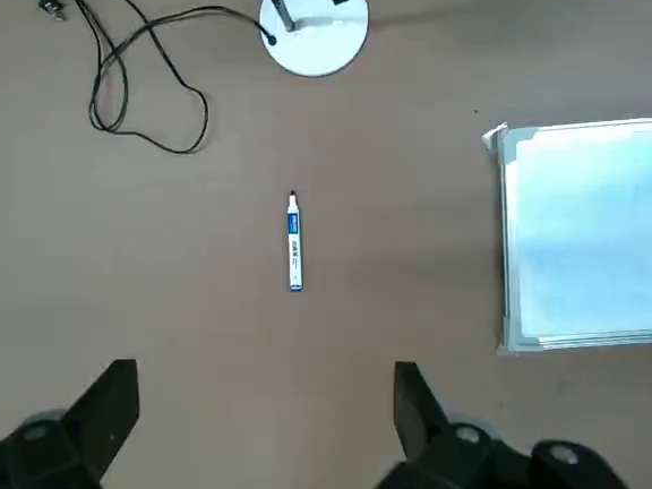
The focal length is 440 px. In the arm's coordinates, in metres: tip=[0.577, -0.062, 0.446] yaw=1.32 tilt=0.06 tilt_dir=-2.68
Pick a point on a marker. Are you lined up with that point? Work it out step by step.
Marker: at (293, 213)
Where the gripper would land: (304, 236)
Error right in the image ~ -0.013 m
Error up in the image ~ 0.031 m
Image right, in the arm's axes = (cos(yaw), sin(yaw)) = (cos(1.32), sin(1.32)) = (0.248, 0.969)
Image up, in the arm's axes = (-sin(yaw), cos(yaw)) = (-0.969, 0.248)
Move = error right * image right + error up * image up = -0.013 * (0.248, 0.969) + 0.031 * (-0.969, 0.248) = (-0.033, -0.005) m
Target = tip + move = (0.577, -0.062) + (-0.033, -0.005) = (0.544, -0.067) m
Distance to move = sqrt((-0.033)**2 + (-0.005)**2) = 0.033 m
Lined up (within 0.02 m)? 0.033 >= 0.02, so no
